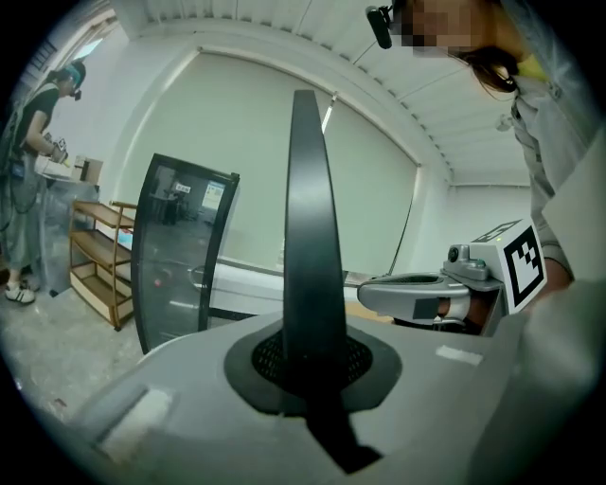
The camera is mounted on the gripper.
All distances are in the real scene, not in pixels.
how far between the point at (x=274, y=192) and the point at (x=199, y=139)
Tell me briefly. Straight line: 82.1 cm.
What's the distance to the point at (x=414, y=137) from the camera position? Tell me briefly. It's about 142.8 cm away.
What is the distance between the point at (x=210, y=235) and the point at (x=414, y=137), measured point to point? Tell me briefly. Just about 252.5 cm.
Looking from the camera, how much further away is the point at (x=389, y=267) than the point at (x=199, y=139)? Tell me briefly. Roughly 111.4 cm farther from the camera.
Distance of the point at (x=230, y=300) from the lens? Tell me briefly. The point at (x=230, y=300) sits about 104.1 cm away.
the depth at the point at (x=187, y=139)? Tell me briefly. 85.7 cm or so.
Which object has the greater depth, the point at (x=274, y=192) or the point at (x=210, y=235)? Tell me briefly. The point at (x=274, y=192).
